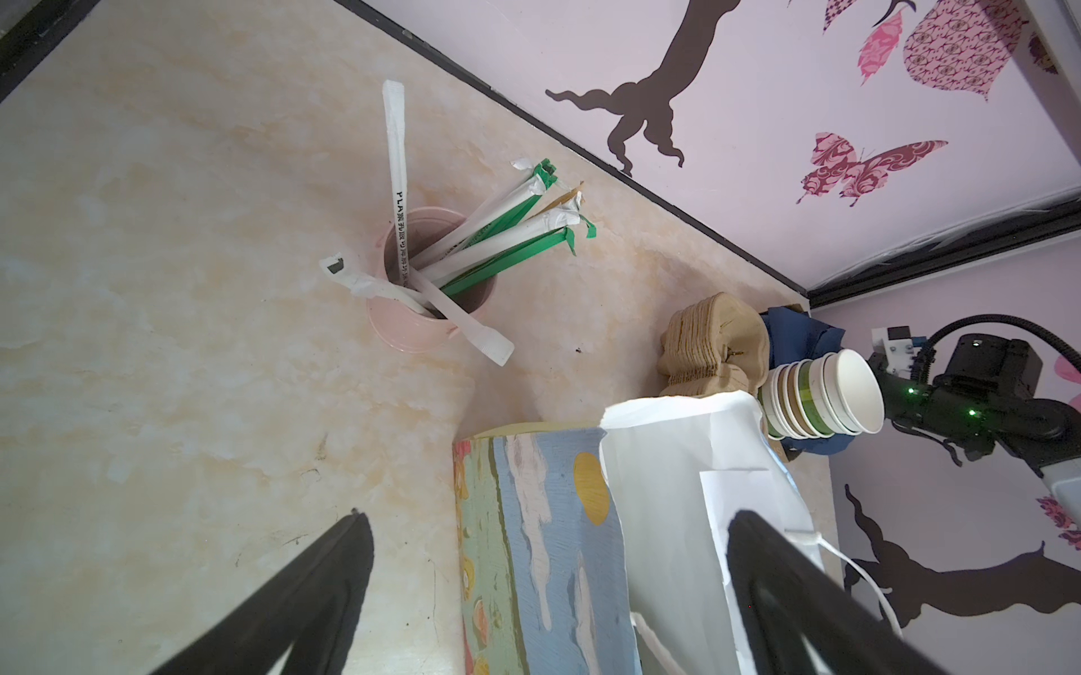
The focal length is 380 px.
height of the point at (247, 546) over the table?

0.0 inches

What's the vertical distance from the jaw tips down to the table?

11.9 inches

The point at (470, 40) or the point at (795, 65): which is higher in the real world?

the point at (795, 65)

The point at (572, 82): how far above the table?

2.1 inches

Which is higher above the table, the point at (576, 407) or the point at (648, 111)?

the point at (648, 111)

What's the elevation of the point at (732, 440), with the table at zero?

9.6 inches

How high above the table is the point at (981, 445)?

9.4 inches

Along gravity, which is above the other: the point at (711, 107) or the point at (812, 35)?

the point at (812, 35)

